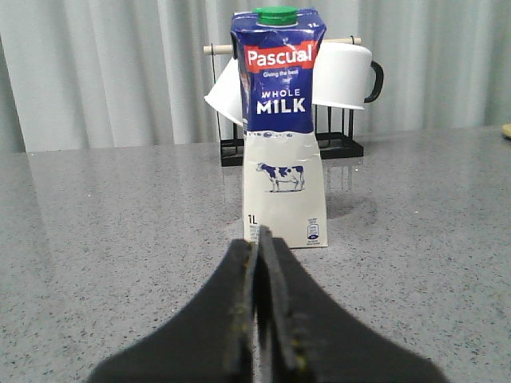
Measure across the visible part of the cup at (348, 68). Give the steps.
Physical size ~ 8.7 cm
Edges: (344, 108), (352, 44)
Size in the image = sqrt((352 - 344)**2 + (108 - 44)**2) = 64 px
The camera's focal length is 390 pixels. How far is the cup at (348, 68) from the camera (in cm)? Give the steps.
Distance = focal length * physical size / size in the image = 390 * 8.7 / 64 = 53.0 cm
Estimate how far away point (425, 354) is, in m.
0.23
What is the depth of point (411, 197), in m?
0.45
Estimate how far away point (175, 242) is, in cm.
37.3
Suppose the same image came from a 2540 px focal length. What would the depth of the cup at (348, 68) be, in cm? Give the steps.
Distance = focal length * physical size / size in the image = 2540 * 8.7 / 64 = 345.3 cm
